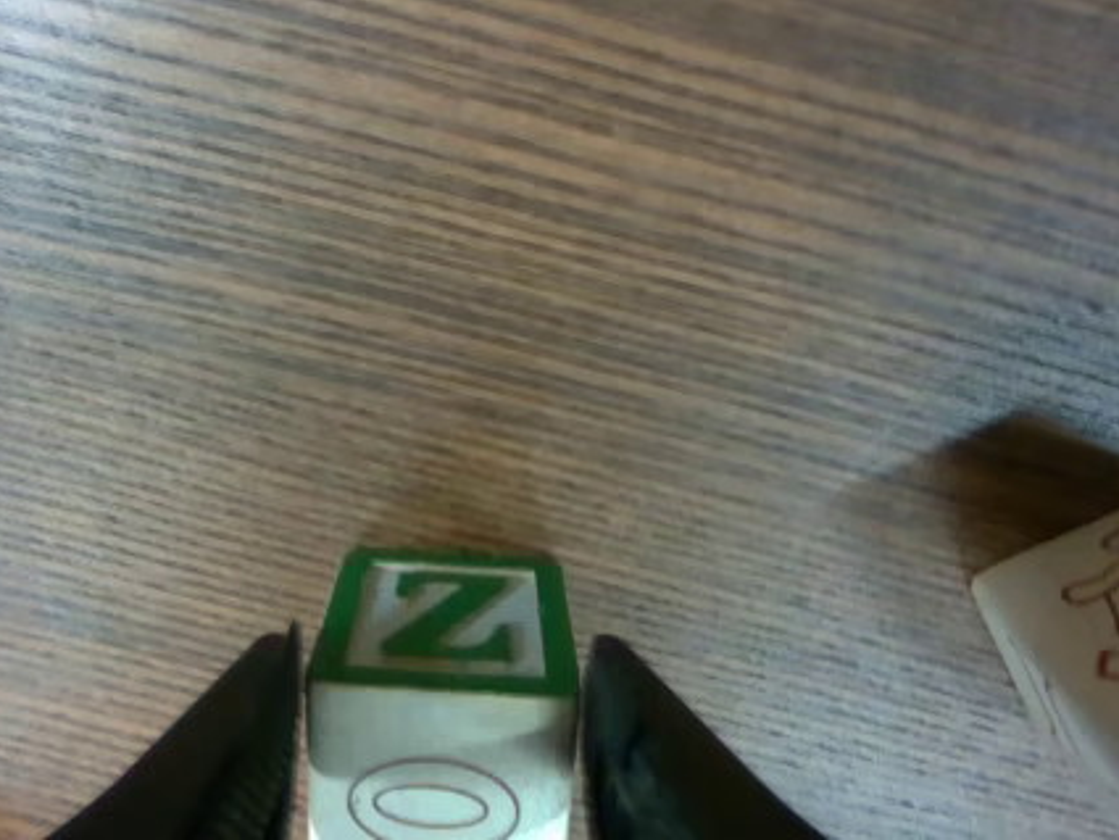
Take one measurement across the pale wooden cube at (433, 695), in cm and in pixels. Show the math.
Actual size ≈ 2.8 cm
Opposite edges: (309, 695), (575, 695)
Apparent size = 575 − 309 = 266 px
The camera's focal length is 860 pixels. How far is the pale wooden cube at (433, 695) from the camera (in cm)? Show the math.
Depth = focal length × actual size / apparent size = 860 × 2.8 / 266 = 9.1 cm
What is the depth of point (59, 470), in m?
0.12
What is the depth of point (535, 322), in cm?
10.9
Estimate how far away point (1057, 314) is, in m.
0.10
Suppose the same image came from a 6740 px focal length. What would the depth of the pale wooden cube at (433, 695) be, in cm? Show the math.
Depth = focal length × actual size / apparent size = 6740 × 2.8 / 266 = 70.9 cm
